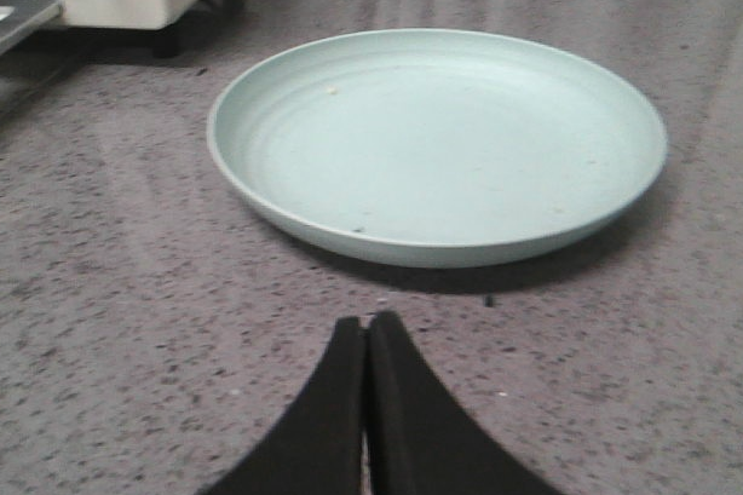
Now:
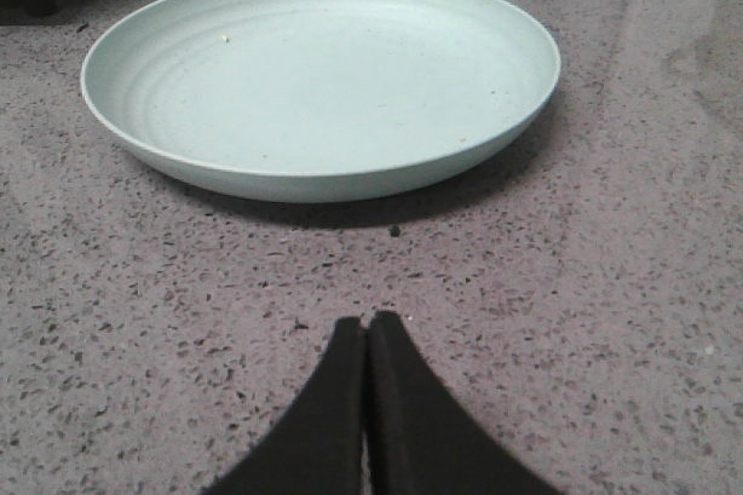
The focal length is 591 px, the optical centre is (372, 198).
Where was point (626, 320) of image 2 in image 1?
[722, 418]
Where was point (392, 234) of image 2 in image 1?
[487, 304]
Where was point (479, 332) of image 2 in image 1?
[572, 416]
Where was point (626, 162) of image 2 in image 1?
[727, 248]
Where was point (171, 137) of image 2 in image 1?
[281, 187]
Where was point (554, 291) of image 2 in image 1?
[649, 380]
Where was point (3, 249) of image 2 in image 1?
[130, 287]
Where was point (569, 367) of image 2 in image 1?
[662, 462]
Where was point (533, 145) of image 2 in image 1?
[631, 222]
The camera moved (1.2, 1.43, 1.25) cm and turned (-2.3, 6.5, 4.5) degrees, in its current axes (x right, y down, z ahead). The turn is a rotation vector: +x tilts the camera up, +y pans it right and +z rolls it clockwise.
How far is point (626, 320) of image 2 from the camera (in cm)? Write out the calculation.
Match in image 1: (722, 418)
Lens distortion: small
With the camera's turn undone = (722, 418) rotated by (2.3, -6.5, -4.5) degrees = (647, 356)
Disparity in y = 356 - 320 = 36 px
Pixels from centre = 356 - 198 = 158 px
Depth = (focal length × move down - pixels from centre × move ahead) / disparity = (591 × 1.43 - 158 × 1.25) / 36 = (845.13 - 197.5) / 36 = 647.63 / 36 = 18.0 cm
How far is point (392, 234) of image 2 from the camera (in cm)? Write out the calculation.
Match in image 1: (487, 304)
Lens distortion: small
With the camera's turn undone = (487, 304) rotated by (2.3, -6.5, -4.5) degrees = (425, 272)
Disparity in y = 272 - 234 = 38 px
Pixels from centre = 272 - 198 = 74 px
Depth = (focal length × move down - pixels from centre × move ahead) / disparity = (591 × 1.43 - 74 × 1.25) / 38 = (845.13 - 92.5) / 38 = 752.63 / 38 = 19.8 cm
